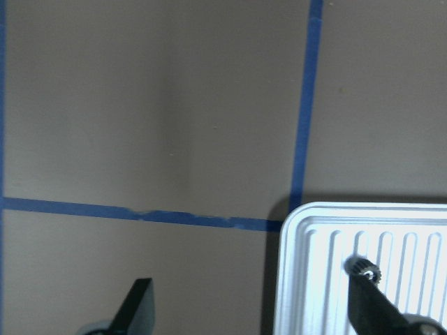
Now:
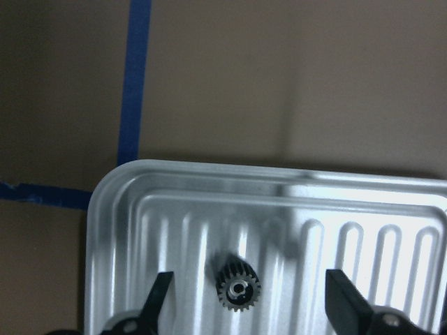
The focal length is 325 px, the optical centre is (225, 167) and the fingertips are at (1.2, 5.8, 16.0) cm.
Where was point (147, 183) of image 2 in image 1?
[314, 215]
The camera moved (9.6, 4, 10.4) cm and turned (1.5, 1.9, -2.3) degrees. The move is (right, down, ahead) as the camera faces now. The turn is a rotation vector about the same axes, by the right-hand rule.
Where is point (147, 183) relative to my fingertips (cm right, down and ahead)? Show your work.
In image 1: (314, 215)
Lens distortion: small
With the camera's turn undone = (314, 215) rotated by (-1.5, -1.9, 2.3) degrees = (301, 227)
Disparity in x = 301 - 147 = 154 px
Pixels from centre = 301 - 225 = 76 px
Depth = (focal length * move right - pixels from centre * move ahead) / disparity = (325 * 9.6 - 76 * 10.4) / 154 = (3120 - 790.4) / 154 = 2329.6 / 154 = 15.1 cm
Right of the camera = (x - centre x) * depth / focal length = (147 - 225) * 15.1 / 325 = -3.6 cm
Down from the camera = (y - centre y) * depth / focal length = (183 - 167) * 15.1 / 325 = 0.7 cm
Offset = (right, down, depth) - fingertips = (-3.6, 0.7, 15.1) - (1.2, 5.8, 16.0) = (-4.8, -5.1, -0.9) cm
Between the fingers? no
